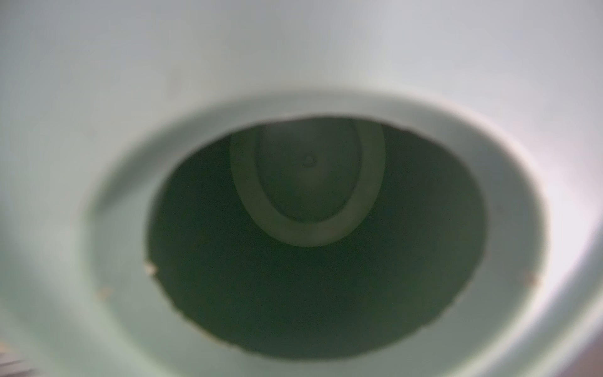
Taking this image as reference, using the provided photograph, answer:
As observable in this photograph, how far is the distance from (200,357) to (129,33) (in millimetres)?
55

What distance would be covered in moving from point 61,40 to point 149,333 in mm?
47

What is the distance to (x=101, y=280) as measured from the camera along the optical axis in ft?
0.09

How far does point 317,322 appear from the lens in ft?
0.22

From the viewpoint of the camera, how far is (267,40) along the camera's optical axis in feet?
0.07

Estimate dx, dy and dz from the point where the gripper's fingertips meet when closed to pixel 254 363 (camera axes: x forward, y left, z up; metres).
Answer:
(-0.041, 0.014, 0.008)

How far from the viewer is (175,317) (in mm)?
43

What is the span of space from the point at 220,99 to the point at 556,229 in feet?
0.16

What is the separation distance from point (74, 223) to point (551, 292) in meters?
0.06

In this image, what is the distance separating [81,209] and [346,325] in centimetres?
6.4

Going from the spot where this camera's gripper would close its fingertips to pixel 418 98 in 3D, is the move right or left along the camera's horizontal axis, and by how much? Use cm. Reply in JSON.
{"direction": "right", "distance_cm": 1.6}

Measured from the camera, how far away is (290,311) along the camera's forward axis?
2.88 inches

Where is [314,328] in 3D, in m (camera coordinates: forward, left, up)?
(0.065, -0.002, -0.040)

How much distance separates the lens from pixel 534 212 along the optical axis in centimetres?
2.8

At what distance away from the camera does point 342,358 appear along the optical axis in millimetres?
52

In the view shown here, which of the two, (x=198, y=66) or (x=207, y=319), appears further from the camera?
(x=207, y=319)

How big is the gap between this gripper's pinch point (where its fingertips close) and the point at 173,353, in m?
0.06

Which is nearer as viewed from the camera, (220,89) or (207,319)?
(220,89)

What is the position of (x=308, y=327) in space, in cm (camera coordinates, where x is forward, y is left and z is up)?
(6.6, 0.0, -4.1)

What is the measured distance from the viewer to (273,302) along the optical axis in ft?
0.24

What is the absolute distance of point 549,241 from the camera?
0.03m

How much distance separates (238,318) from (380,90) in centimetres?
6.5

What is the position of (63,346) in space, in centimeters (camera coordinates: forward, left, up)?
(3.1, 3.6, -2.2)
